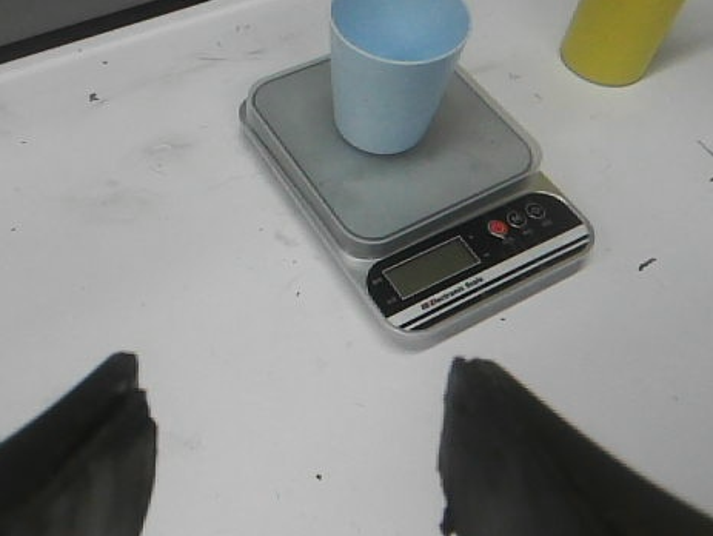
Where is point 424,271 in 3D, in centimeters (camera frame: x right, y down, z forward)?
(3.8, 0.2, 42.5)

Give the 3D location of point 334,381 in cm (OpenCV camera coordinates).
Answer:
(-1.2, 6.0, 40.6)

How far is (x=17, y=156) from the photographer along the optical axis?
1.537 feet

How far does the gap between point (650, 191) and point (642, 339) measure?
0.376 feet

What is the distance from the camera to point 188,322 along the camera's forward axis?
0.416 meters

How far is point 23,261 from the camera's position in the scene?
0.427m

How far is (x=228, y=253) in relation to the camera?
0.444 m

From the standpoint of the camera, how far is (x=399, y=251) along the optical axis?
43.0 centimetres

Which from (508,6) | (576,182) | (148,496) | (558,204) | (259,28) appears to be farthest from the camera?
(508,6)

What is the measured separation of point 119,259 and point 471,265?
0.668ft

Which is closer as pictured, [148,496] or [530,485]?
[530,485]

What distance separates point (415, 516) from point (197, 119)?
289 mm

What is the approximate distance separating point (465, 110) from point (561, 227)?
0.095 m

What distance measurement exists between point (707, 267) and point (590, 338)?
0.317 feet

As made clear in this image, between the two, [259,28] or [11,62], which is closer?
[11,62]

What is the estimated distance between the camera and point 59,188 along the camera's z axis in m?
0.458

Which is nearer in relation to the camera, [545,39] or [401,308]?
[401,308]

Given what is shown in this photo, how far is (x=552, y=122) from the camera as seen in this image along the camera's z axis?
53.3 cm

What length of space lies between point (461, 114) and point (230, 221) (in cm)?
15.9

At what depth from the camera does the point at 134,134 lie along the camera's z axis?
489 mm

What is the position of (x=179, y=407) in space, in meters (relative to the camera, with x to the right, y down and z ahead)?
(-0.091, 0.072, 0.388)

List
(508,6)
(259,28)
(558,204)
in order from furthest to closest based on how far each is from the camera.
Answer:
(508,6) > (259,28) > (558,204)

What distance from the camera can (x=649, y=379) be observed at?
0.426 m
